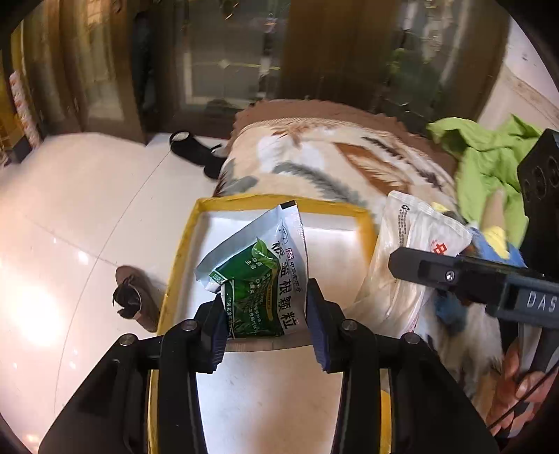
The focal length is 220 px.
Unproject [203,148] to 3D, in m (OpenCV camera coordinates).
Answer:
(-0.290, -0.353, 0.873)

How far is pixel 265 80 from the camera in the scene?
2.590 feet

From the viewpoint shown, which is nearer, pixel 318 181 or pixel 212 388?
pixel 212 388

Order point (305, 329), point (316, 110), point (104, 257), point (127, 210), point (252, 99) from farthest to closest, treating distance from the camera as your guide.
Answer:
point (252, 99)
point (127, 210)
point (104, 257)
point (316, 110)
point (305, 329)

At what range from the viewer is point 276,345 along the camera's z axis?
10.3 centimetres

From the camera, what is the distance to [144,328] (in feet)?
1.618

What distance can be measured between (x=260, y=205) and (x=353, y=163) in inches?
7.93

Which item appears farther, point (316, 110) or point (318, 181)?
point (316, 110)

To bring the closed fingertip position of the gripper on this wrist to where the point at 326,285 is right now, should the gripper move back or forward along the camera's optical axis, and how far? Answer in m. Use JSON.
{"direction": "forward", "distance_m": 0.075}

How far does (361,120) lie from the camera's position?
16.77 inches

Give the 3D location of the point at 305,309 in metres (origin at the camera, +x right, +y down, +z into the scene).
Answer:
(0.019, 0.042, 0.106)

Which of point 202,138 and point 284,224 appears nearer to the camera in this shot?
point 284,224

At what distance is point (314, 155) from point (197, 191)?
60.1 cm

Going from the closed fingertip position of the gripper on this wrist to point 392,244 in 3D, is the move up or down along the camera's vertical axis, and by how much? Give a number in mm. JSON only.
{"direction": "up", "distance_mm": 24}

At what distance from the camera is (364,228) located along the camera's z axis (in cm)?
22.0

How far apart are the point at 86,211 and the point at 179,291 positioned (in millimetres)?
907

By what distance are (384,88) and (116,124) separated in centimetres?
152.7

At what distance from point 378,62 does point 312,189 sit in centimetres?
80.5

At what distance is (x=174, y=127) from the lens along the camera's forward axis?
103.4 cm

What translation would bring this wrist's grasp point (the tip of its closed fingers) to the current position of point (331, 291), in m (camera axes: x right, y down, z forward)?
(0.062, 0.027, 0.071)

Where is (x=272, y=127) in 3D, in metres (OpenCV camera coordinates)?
(0.007, -0.191, 0.372)

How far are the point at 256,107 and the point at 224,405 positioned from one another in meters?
0.524

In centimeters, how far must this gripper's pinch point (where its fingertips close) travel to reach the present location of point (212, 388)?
11.2

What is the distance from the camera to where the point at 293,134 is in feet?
1.156

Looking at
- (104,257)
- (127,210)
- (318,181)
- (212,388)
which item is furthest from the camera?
(127,210)

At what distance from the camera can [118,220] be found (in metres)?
0.692

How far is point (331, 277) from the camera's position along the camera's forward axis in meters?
0.210
